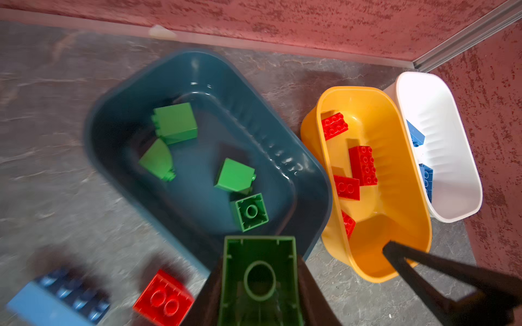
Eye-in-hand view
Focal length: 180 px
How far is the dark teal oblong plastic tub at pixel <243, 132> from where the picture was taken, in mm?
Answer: Around 266 millimeters
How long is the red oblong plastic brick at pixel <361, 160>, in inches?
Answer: Around 2.4 inches
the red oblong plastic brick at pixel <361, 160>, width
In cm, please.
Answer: Around 3.7 centimeters
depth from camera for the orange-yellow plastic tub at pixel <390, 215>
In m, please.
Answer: Around 0.316 meters
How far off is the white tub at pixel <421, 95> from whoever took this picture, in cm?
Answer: Around 38.6 centimeters
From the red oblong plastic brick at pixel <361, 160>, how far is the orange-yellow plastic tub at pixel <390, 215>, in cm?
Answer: Around 10.6 centimeters
